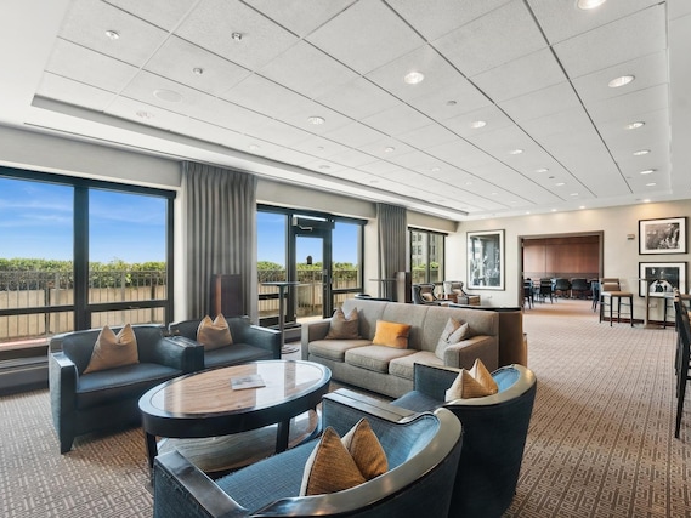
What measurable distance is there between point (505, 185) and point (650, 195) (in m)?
3.68

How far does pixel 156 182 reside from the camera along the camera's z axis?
4913 millimetres

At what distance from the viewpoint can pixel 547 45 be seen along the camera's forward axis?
2.46 meters

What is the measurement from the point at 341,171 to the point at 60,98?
11.5 ft

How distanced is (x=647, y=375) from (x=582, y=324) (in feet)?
13.5

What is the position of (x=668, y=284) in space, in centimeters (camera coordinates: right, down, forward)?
(700, 55, 778)

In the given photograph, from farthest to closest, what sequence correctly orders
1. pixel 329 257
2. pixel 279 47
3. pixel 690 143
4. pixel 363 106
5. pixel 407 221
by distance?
pixel 407 221
pixel 329 257
pixel 690 143
pixel 363 106
pixel 279 47

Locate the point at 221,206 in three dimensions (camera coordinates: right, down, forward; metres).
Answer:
(-1.80, -0.76, 5.40)

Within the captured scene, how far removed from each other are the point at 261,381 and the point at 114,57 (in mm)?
2573

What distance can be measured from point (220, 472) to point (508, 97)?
144 inches

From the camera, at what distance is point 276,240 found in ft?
21.8

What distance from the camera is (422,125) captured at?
12.8 feet

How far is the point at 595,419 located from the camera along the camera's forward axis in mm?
3129

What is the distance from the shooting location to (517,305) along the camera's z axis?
9968 mm

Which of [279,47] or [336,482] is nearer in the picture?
[336,482]

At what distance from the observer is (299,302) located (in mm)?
6931

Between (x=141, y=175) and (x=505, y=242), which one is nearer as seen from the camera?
(x=141, y=175)

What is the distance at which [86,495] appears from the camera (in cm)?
219

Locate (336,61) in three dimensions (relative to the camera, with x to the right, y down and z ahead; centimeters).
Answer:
(-6, -145, 269)

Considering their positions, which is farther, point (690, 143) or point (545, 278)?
point (545, 278)

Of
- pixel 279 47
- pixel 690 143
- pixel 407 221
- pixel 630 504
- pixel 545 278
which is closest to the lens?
pixel 630 504

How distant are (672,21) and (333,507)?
10.0 ft

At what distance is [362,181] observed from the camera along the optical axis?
21.2ft
